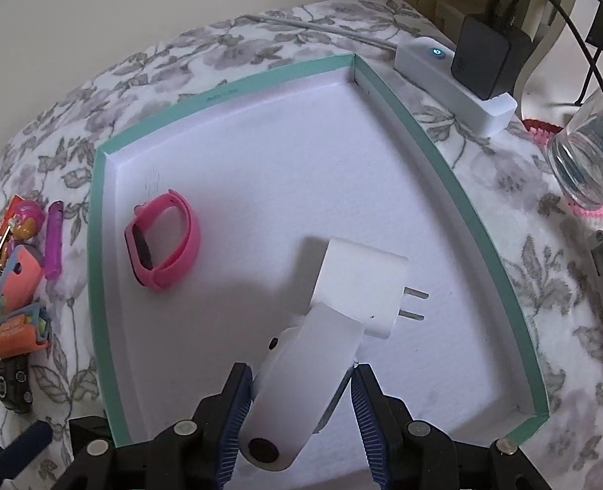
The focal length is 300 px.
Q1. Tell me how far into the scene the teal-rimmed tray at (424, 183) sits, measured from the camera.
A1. Roughly 189 mm.

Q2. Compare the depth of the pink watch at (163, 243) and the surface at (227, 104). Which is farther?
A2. The surface at (227, 104).

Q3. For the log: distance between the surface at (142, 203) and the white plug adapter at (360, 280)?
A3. Roughly 171 mm.

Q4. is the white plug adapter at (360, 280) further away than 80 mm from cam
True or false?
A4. True.

